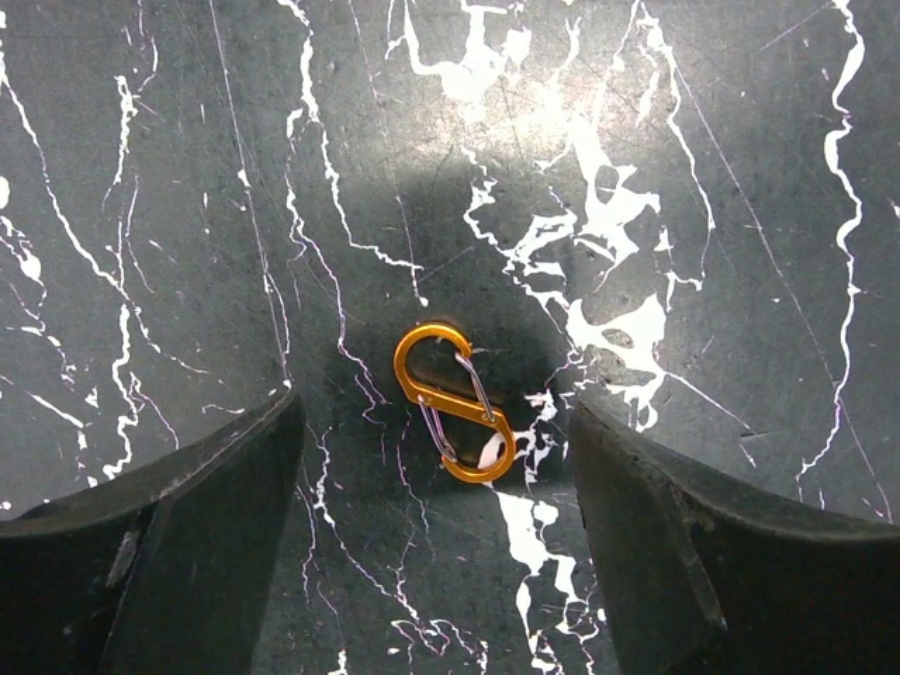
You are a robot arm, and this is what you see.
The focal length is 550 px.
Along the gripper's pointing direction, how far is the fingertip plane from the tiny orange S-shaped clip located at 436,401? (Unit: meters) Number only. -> 0.007
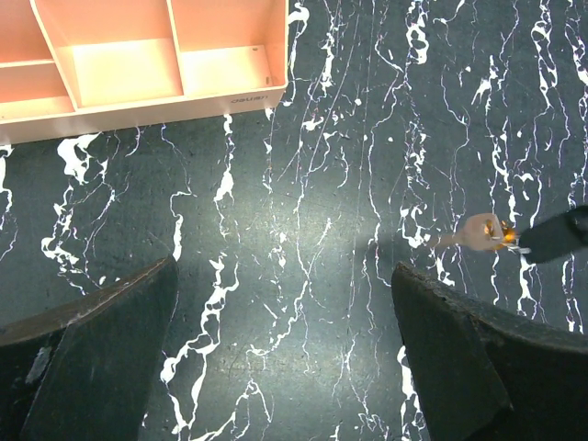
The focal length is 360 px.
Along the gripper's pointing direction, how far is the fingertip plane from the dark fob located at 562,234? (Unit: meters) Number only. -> 0.043
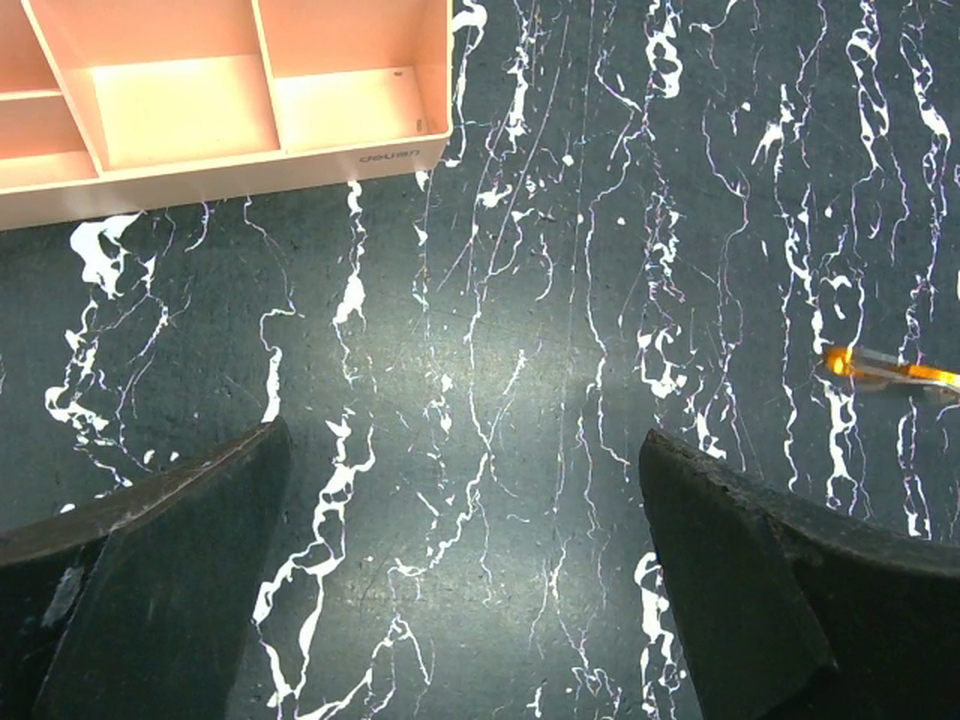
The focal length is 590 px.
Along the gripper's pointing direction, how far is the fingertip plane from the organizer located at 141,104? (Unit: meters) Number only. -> 0.191
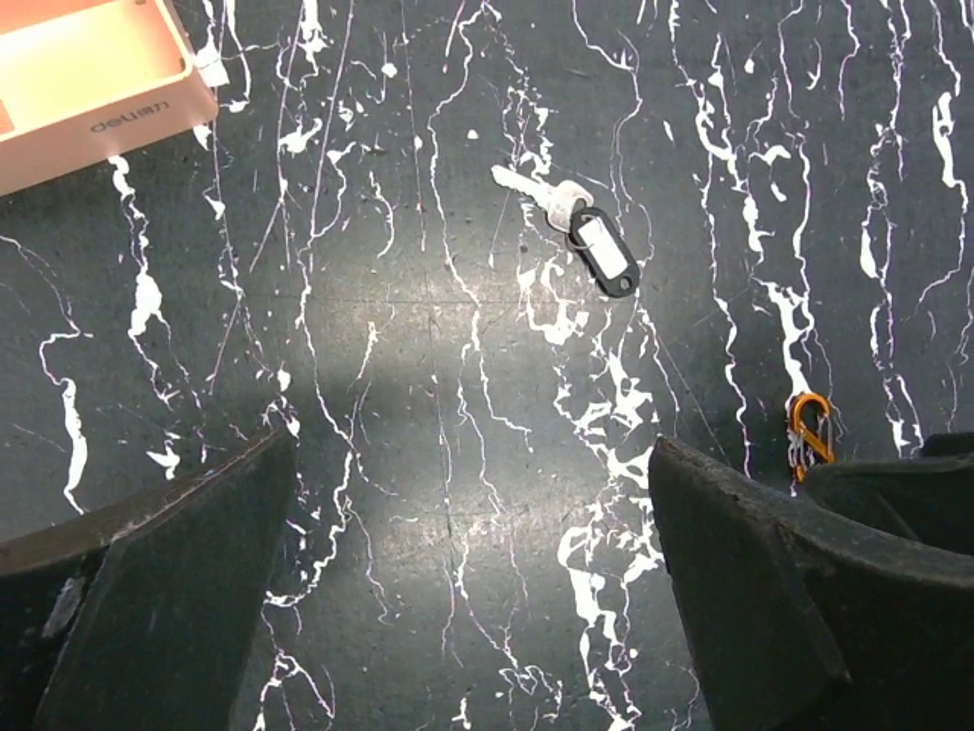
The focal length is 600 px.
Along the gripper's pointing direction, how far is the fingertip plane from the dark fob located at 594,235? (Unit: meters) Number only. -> 0.157
